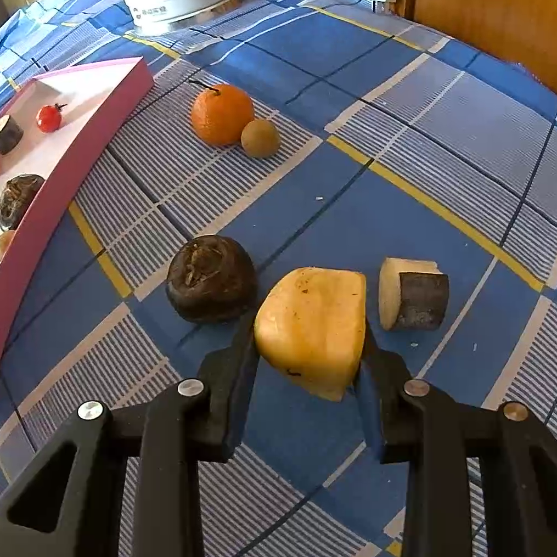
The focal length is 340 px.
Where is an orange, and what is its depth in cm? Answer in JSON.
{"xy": [222, 108], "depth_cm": 19.5}
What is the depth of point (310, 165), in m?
0.207
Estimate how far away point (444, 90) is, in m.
0.242
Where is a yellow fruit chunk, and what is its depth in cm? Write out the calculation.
Pixel: (310, 316)
Edge pixels: (254, 322), (363, 339)
Size in pixels = √((363 − 254)² + (339 − 322)²) = 110 px
True size ≈ 3.5 cm
Distance from the camera = focal length × true size ÷ size in pixels = 340 × 3.5 ÷ 110 = 10.8 cm
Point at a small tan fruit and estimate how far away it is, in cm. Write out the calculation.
Pixel: (259, 138)
Edge pixels: (260, 118), (260, 158)
Size in pixels = 158 − 118 = 40 px
True size ≈ 2.5 cm
Distance from the camera = focal length × true size ÷ size in pixels = 340 × 2.5 ÷ 40 = 21.2 cm
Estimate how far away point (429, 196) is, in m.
0.191
